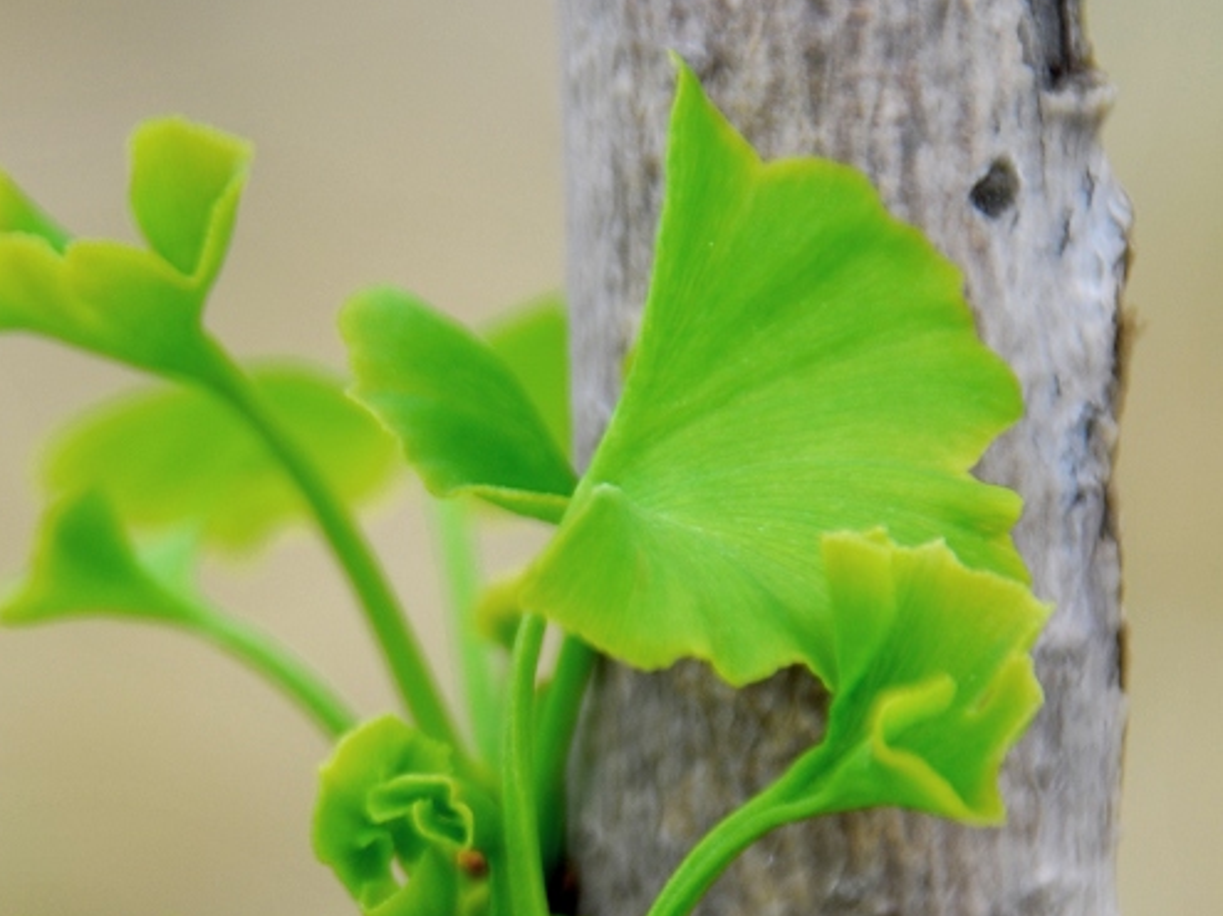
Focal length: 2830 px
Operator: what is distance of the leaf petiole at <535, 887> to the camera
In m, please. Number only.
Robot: 0.150
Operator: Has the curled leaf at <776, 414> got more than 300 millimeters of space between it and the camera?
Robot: No.
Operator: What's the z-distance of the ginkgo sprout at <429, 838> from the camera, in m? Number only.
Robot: 0.150
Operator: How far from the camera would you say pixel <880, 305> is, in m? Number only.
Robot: 0.144
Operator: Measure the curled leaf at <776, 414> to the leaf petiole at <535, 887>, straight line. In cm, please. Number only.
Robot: 2.8
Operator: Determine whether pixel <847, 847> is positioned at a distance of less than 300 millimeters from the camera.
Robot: Yes.
